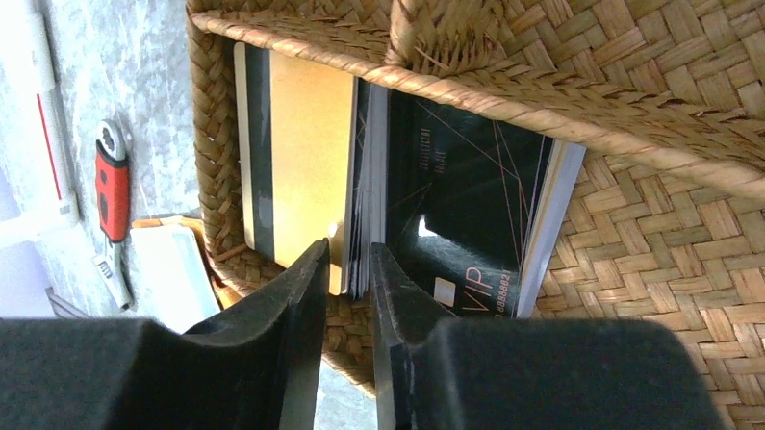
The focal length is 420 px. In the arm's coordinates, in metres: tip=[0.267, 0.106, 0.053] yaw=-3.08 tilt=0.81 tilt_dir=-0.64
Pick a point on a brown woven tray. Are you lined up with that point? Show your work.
Brown woven tray: at (607, 57)
Going straight down, the gripper lands at: (349, 249)
Offset right in the image ~ 0.062 m
Offset up in the image ~ 0.066 m
Image right, in the arm's axes = (cos(yaw), sin(yaw)) = (cos(-3.08), sin(-3.08)) = (-0.998, -0.062)
Image up, in the arm's axes = (-sin(yaw), cos(yaw)) = (0.062, -0.998)
Move = offset right * image right + offset up * image up = 0.062 * (-0.998, -0.062) + 0.066 * (0.062, -0.998) = (-0.058, -0.070) m
New position = tip + move = (0.267, 0.106) + (-0.058, -0.070) = (0.209, 0.036) m
Distance to move = sqrt((-0.058)**2 + (-0.070)**2) = 0.091 m
Lined up (within 0.02 m)? 0.091 >= 0.02, so no
